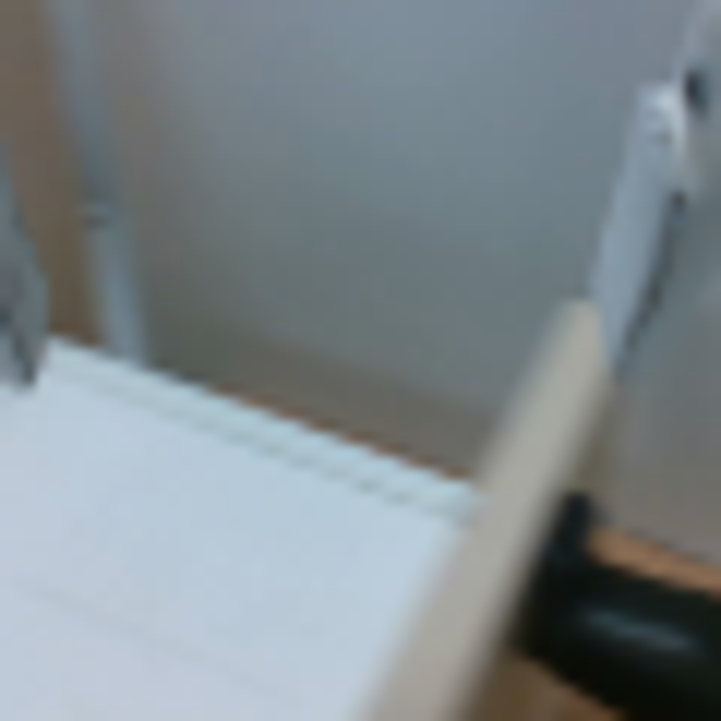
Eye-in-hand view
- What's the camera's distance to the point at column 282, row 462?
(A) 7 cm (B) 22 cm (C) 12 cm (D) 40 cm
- D
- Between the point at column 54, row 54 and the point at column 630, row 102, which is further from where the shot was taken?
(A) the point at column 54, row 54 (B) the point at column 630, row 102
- A
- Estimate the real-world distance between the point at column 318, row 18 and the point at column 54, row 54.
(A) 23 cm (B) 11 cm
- B
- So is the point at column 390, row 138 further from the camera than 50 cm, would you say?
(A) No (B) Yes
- A
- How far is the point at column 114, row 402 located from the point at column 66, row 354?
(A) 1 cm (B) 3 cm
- B
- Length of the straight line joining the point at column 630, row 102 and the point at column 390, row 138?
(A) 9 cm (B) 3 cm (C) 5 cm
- A
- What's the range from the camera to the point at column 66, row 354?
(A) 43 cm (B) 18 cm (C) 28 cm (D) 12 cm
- A
